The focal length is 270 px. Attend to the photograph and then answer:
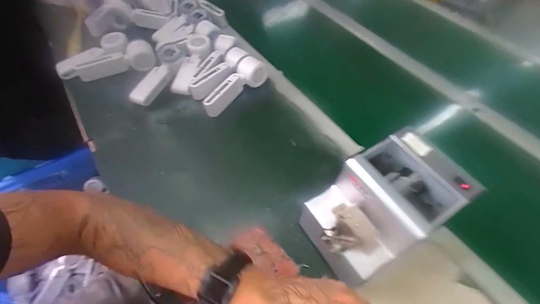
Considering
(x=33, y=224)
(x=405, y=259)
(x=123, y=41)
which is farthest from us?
(x=123, y=41)

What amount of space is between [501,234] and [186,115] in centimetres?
64.7

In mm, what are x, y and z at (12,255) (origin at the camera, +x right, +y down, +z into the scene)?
(-231, 93, 242)

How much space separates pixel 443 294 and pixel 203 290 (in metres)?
0.354

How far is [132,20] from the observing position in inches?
25.75

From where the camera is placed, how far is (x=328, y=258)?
390 millimetres

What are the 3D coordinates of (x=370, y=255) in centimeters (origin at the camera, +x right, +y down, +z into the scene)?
(12.7, 13.1, 34.7)

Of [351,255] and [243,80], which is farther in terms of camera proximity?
[243,80]

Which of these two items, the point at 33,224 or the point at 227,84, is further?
the point at 227,84

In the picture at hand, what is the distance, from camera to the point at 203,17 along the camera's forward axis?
0.648m

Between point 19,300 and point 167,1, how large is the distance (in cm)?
89.4

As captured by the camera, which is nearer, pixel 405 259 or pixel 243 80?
pixel 405 259

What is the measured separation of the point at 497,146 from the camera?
0.523 m

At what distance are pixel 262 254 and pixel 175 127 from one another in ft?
1.041

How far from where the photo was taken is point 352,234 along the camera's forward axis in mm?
352

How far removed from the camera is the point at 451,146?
1.832 feet

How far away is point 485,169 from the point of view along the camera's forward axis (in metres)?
0.532

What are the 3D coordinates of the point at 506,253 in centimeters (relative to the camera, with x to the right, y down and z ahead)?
(43.1, 18.5, 50.0)

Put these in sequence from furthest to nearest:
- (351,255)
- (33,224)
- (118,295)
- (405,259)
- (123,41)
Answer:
1. (123,41)
2. (118,295)
3. (405,259)
4. (351,255)
5. (33,224)

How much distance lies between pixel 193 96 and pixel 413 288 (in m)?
0.512

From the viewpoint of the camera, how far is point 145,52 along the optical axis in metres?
0.580

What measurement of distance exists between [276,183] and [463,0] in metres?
0.935

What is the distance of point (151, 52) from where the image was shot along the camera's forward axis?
582mm
